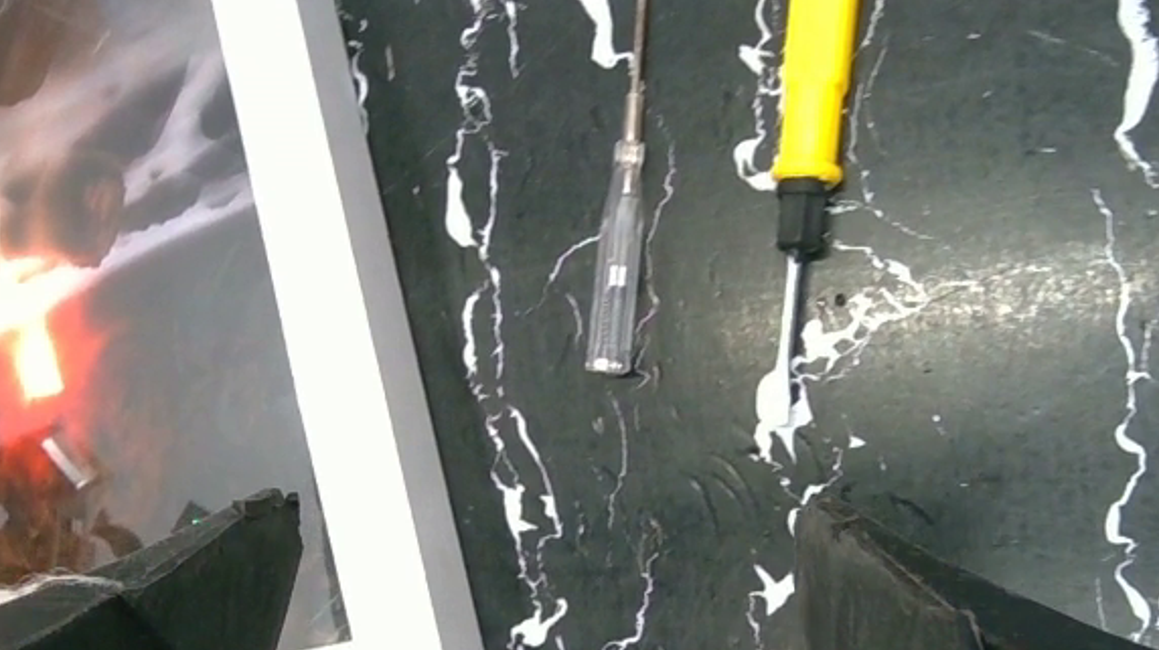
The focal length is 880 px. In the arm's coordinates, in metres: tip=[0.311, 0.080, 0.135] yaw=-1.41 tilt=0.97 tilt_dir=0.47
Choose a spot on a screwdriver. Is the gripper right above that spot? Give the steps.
Screwdriver: at (819, 132)
Going straight down, the gripper lands at: (718, 477)
Gap right in the image ≈ 0.032 m
Gap up in the image ≈ 0.094 m
Image right, in the arm's axes = (cos(yaw), sin(yaw)) = (cos(-1.41), sin(-1.41)) = (0.160, -0.987)
Image up, in the arm's axes = (-sin(yaw), cos(yaw)) = (0.987, 0.160)
Move = gap right * image right + gap up * image up = 0.032 * (0.160, -0.987) + 0.094 * (0.987, 0.160) = (0.098, -0.017) m
New position = tip + move = (0.311, 0.080) + (0.098, -0.017) = (0.409, 0.063) m
Distance to move = sqrt(0.098^2 + (-0.017)^2) = 0.099 m
Lined up (within 0.02 m)? 0.099 >= 0.02, so no
